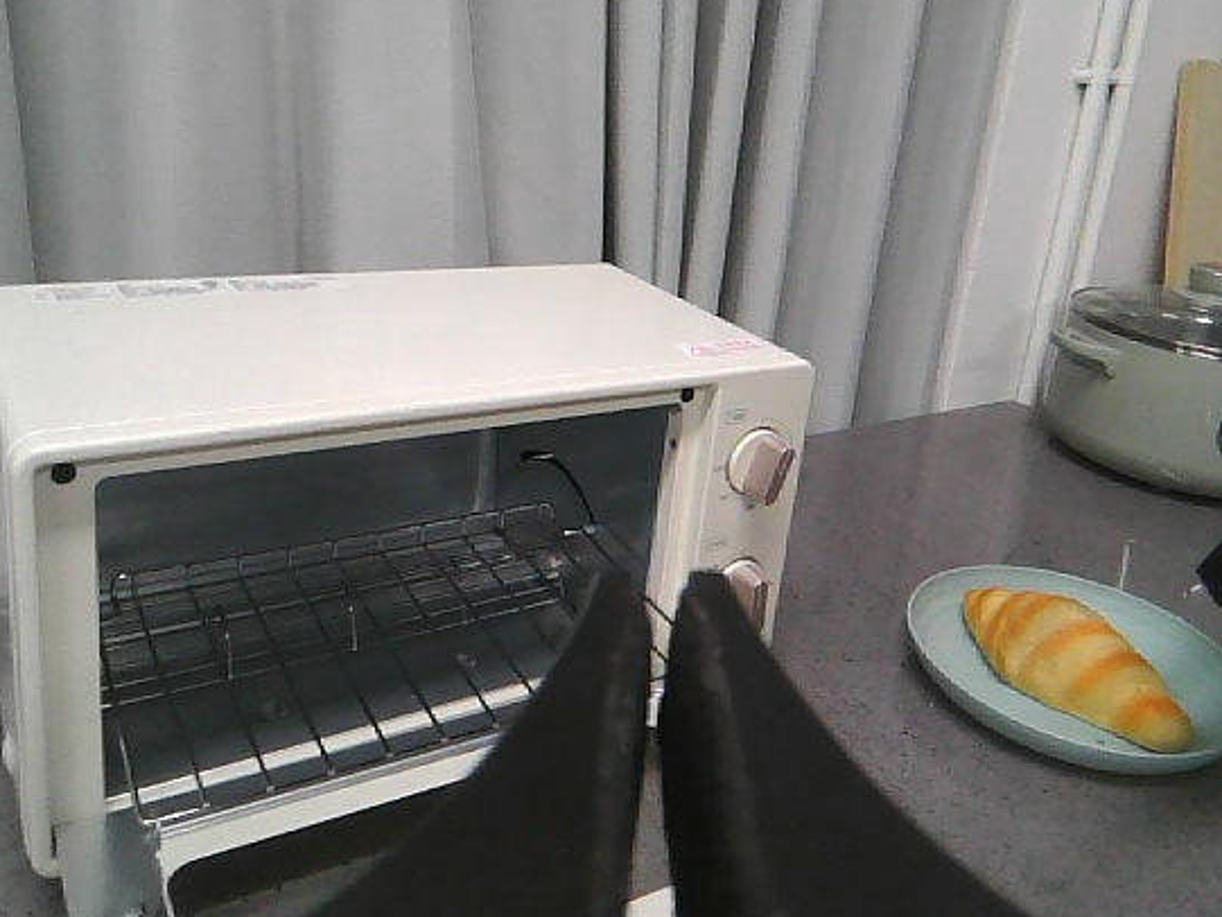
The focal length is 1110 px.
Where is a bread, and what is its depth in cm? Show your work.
Position in the image: (1042, 640)
Opposite edges: (1059, 707), (1103, 618)
Size in the image = sqrt((1103 - 1059)^2 + (707 - 618)^2) = 99 px
Real size: about 5.8 cm
Depth = focal length * real size / size in the image = 1110 * 5.8 / 99 = 65.0 cm
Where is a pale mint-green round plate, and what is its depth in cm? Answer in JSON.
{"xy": [1209, 680], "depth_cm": 68.9}
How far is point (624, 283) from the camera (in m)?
0.677
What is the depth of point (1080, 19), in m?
1.076
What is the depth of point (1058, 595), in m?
0.690
